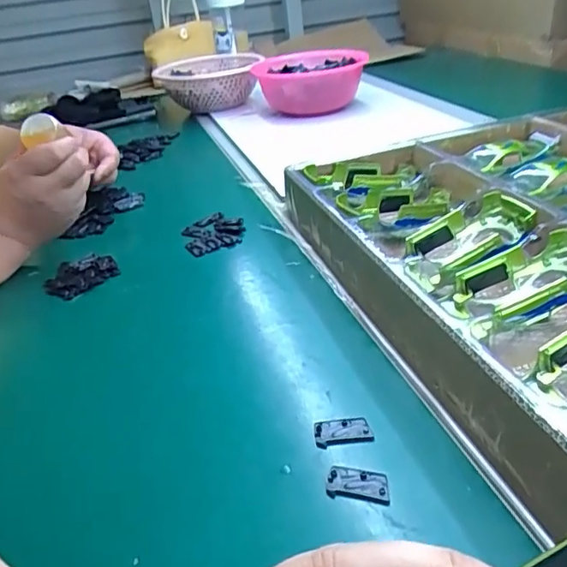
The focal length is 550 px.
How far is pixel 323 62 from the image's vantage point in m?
0.914

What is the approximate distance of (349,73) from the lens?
0.833 meters

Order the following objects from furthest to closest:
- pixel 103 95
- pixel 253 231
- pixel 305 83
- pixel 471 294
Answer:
pixel 103 95 > pixel 305 83 > pixel 253 231 > pixel 471 294

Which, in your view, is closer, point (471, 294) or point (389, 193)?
point (471, 294)

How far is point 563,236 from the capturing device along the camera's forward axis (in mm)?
395

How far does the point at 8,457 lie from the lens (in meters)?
0.544

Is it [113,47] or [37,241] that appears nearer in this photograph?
[37,241]

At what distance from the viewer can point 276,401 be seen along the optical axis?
36.6 centimetres

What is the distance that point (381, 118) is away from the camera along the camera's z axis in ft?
3.682

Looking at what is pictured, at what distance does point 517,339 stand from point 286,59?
0.682 meters

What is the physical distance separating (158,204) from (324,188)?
0.236 meters

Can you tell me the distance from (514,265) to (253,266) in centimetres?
22.5

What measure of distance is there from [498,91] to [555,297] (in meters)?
0.933

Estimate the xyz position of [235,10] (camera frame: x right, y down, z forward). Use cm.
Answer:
(-9.1, -52.4, 106.0)

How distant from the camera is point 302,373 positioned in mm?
385

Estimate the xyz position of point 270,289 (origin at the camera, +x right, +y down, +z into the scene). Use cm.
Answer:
(-1.1, 0.6, 47.4)

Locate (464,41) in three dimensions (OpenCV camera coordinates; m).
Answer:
(0.420, -0.561, 1.278)

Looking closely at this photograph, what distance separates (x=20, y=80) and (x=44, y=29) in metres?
0.204

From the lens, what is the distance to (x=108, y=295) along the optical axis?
1.698ft

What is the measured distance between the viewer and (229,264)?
0.532m

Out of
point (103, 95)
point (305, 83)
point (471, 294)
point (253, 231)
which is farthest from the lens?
point (103, 95)

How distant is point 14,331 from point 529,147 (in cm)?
55.8
